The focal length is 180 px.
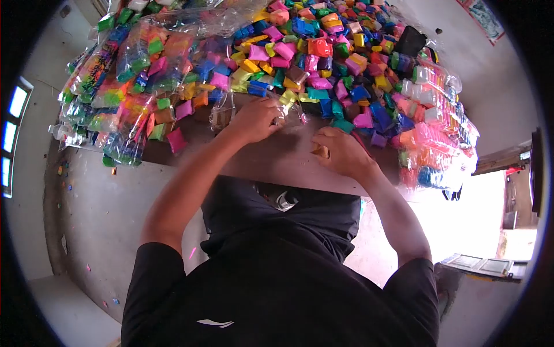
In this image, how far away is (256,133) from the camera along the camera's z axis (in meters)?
0.378

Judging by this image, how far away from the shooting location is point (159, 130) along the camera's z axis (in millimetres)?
448

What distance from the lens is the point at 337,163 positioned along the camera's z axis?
367 millimetres

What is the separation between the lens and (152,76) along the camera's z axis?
1.237 feet

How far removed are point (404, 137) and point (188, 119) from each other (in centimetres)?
66.4

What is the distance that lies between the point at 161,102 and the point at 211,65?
0.620 feet

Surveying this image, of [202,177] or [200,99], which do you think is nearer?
[202,177]

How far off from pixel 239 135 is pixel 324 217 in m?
0.359

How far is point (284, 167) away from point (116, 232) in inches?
59.10

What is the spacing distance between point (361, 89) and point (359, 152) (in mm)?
256

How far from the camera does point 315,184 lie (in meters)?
0.467

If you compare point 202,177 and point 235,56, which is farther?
point 235,56

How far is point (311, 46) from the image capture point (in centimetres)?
40.9

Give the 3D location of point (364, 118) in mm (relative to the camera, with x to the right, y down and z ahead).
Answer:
(276, -164, 472)

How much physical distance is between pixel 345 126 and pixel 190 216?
470mm

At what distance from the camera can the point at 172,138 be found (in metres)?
0.447

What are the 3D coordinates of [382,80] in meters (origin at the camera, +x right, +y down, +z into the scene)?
(0.356, -0.298, 0.438)

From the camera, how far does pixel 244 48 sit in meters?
0.439

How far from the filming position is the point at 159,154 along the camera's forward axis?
45.2 cm

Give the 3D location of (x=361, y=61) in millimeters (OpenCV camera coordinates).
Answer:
(264, -331, 406)
